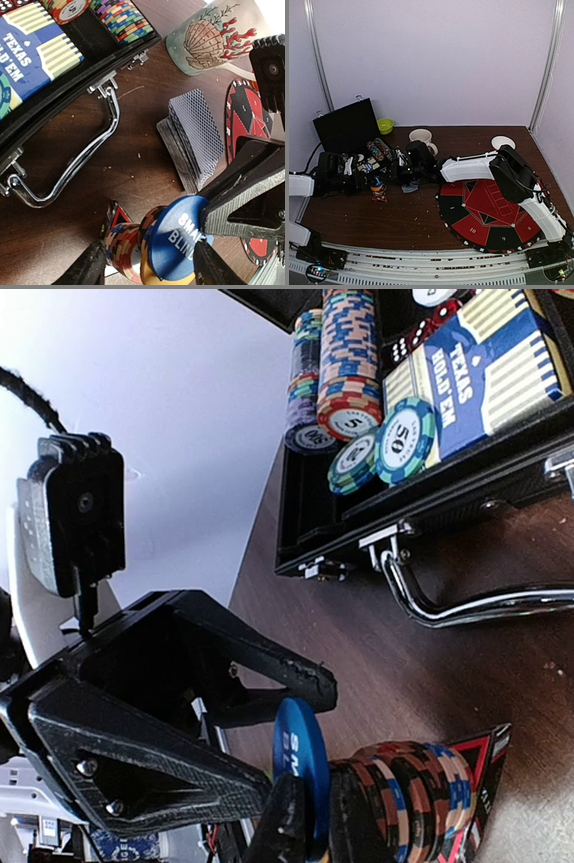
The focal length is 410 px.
* **camera-to-blue disc at (305, 760) distance (millimeters):** 89
* **camera-to-spot at (83, 328) distance (millimeters):** 328
* **camera-to-spot at (355, 408) distance (millimeters):** 192
* **camera-to-spot at (449, 394) distance (millimeters):** 139
* **camera-to-spot at (361, 361) distance (millimeters):** 194
* **camera-to-spot at (169, 574) distance (millimeters):** 497
* **3D dist the spot at (361, 361) to the blue disc at (305, 760) (millimeters):** 193
* **proximity winner the spot at (79, 526) vs the spot at (427, 599):** spot at (79, 526)
